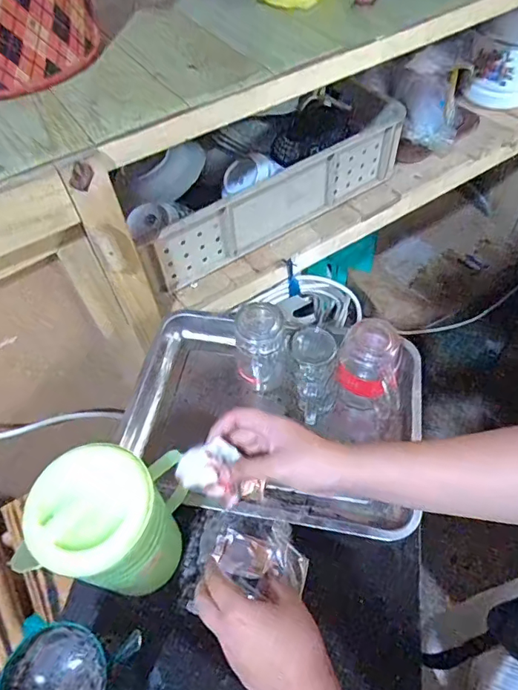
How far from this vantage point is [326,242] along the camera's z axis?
93.5 centimetres

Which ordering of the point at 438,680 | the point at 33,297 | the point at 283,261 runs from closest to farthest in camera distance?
the point at 438,680 < the point at 33,297 < the point at 283,261

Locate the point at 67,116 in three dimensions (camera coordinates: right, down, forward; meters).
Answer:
(-0.234, -0.279, 0.576)

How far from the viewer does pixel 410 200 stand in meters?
1.01

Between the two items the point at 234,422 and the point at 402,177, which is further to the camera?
the point at 402,177

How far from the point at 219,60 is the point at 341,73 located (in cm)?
17.4

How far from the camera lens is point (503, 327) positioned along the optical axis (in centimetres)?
149.8

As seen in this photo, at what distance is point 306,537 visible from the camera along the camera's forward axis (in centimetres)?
56.4

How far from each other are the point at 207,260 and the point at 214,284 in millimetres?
45

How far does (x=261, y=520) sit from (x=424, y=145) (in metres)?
0.85

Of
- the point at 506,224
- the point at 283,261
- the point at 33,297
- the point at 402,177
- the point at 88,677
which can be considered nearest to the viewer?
the point at 88,677

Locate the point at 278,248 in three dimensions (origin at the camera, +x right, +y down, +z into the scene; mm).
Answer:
(37, -181, 893)

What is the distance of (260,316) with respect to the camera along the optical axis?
2.059 feet

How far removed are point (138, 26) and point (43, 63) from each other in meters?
0.18

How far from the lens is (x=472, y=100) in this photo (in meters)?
1.10

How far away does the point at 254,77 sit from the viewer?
59.6cm

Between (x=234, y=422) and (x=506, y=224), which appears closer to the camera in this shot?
(x=234, y=422)

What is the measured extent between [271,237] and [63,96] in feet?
1.35

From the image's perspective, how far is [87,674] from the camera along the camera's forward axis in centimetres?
42.1

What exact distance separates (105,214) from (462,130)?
0.83m

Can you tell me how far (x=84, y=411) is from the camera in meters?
0.84

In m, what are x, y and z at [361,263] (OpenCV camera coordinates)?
(0.315, -0.249, 1.450)

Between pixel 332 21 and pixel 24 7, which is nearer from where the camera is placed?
pixel 24 7
